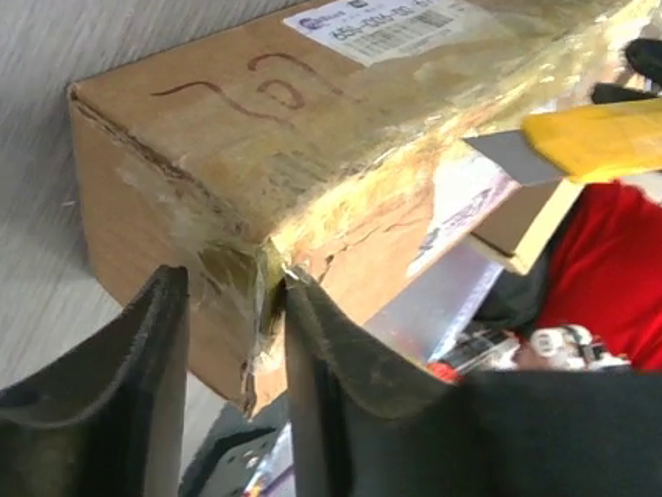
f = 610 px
- Would the tool's pointing direction hit within 5cm of the yellow ribbed plastic utility knife? Reply YES or NO.
- NO.
- Is the box at (293, 137) positioned to the left or right of the gripper in this frame?
- I'd say right.
- How far forward until the jaws are level with the white label at (404, 17)?
- 9.5cm ahead.
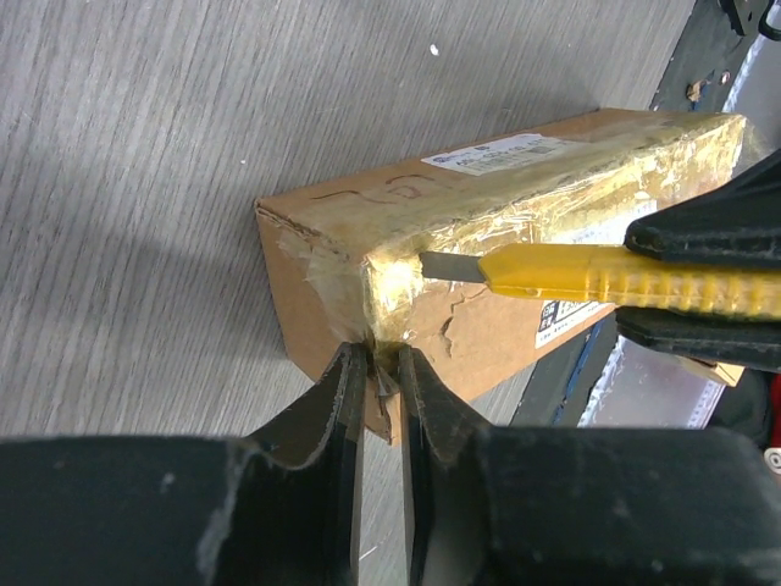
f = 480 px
- Is the box at (574, 180) positioned to the left or right of the gripper in this frame?
- I'd say right.
- How far forward until the jaws are level with the box at (574, 180)?
- 5.4cm ahead.
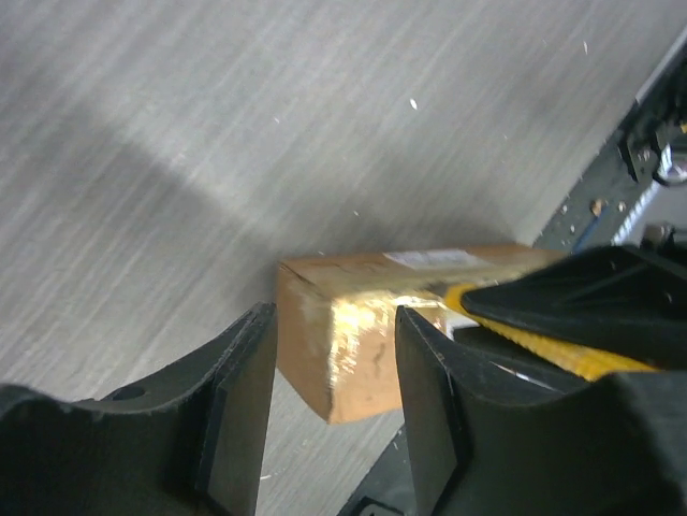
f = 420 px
- Is the white label at (447, 258) positioned to the left or right of the gripper in this frame?
- I'd say right.
- How far forward until the jaws are level with the box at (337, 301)?
- 3.0cm ahead.
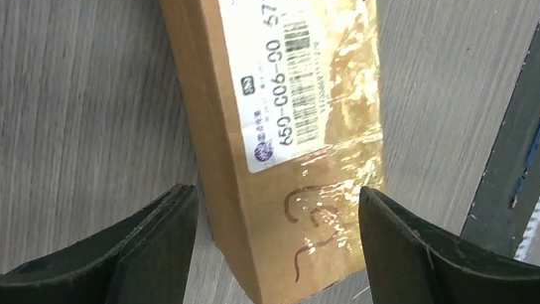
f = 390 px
- How far forward until the jaws are level with the white label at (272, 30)?
- 3.8cm ahead.
